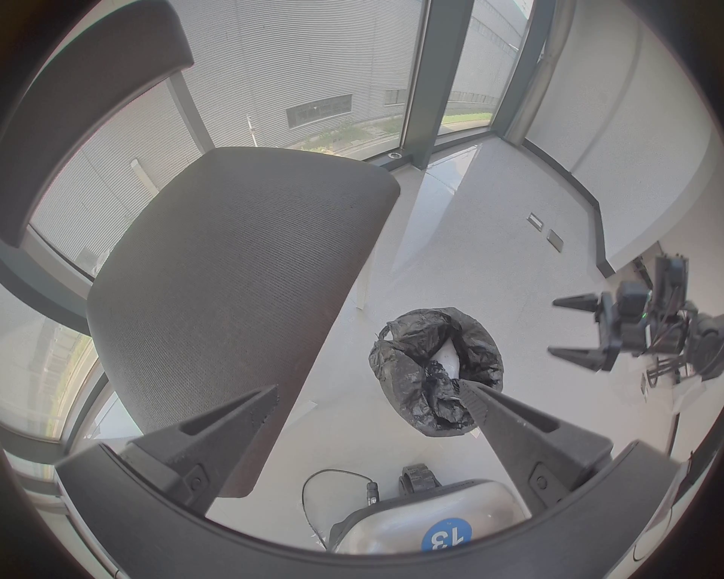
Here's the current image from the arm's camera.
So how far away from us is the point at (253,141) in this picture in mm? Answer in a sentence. Its depth is about 469 mm.
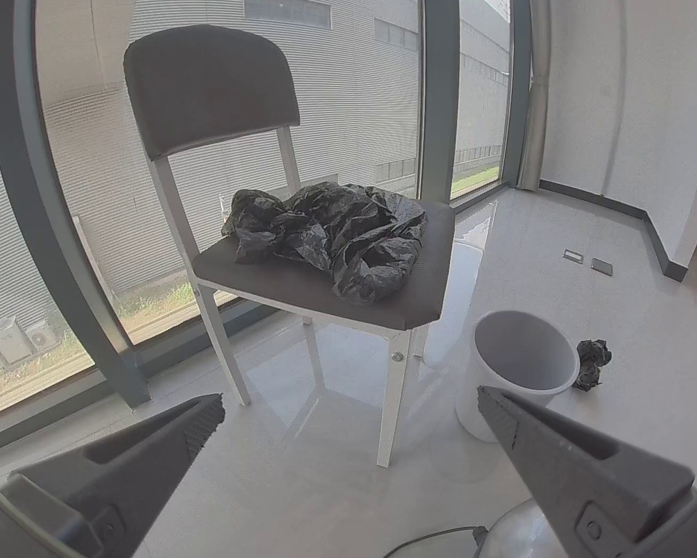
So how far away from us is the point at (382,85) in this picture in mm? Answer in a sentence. Its depth is about 979 mm.
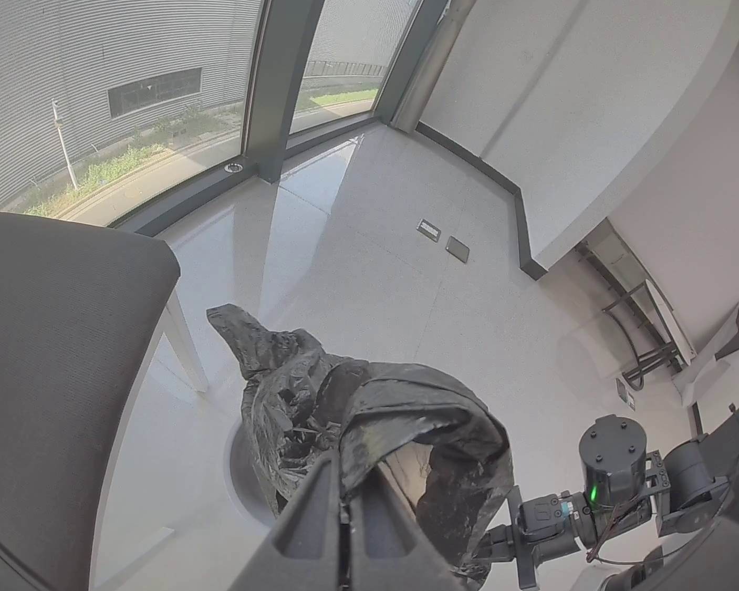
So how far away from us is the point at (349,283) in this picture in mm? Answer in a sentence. Its depth is about 885 mm.
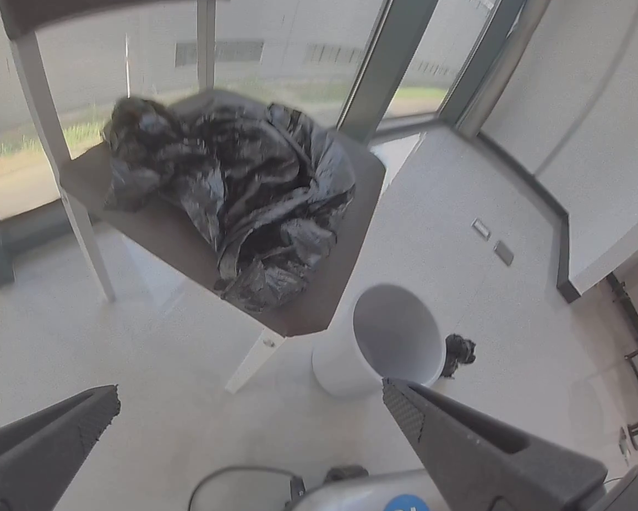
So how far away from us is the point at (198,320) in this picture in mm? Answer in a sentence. Its depth is about 631 mm.
